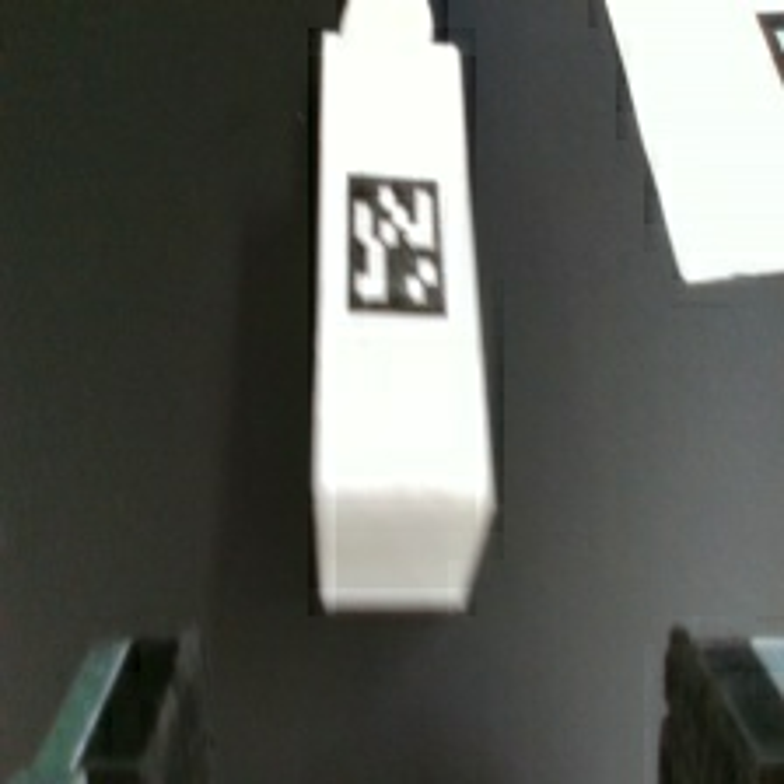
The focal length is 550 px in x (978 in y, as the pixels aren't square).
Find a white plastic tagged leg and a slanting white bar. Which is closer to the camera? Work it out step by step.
White plastic tagged leg: at (404, 495), depth ~ 9.8 cm
Slanting white bar: at (705, 85), depth ~ 17.7 cm
Compare the depths: 9.8 < 17.7
Closer: white plastic tagged leg
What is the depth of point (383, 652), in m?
0.12
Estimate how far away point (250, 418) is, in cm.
13.1
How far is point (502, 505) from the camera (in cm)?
13.0
